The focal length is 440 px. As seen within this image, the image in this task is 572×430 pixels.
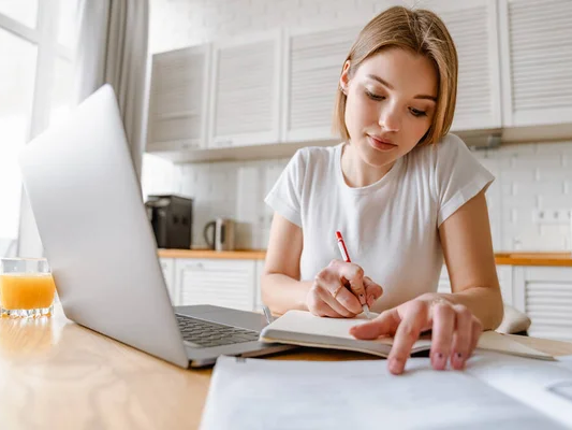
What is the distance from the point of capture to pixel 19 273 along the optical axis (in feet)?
2.54

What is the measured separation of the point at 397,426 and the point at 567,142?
272 cm

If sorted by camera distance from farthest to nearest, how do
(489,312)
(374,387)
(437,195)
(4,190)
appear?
(4,190) > (437,195) > (489,312) > (374,387)

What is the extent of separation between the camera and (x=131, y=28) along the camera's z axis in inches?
125

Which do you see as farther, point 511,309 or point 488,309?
point 511,309

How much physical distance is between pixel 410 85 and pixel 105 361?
723mm

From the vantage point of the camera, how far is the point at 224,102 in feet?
9.93

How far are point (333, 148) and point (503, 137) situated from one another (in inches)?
66.6

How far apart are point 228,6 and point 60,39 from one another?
4.06 feet

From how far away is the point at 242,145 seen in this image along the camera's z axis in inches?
115

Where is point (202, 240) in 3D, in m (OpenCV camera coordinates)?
(-0.63, 0.19, 3.37)

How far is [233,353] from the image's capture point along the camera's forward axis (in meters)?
0.49

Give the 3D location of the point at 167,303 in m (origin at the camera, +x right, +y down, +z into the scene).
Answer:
(-0.11, 0.08, 0.42)

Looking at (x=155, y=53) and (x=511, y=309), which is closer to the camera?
(x=511, y=309)

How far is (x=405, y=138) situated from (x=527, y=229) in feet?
6.51

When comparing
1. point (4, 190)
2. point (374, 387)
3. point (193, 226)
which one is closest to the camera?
point (374, 387)

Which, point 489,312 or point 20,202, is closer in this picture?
point 489,312

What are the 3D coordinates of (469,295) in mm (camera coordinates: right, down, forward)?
(318, 138, 760)

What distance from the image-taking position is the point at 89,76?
286cm

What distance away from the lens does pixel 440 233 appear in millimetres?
1030

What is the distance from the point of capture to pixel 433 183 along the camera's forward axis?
102cm

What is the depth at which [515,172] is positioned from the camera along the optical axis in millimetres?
2567

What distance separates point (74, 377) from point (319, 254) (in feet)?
2.43
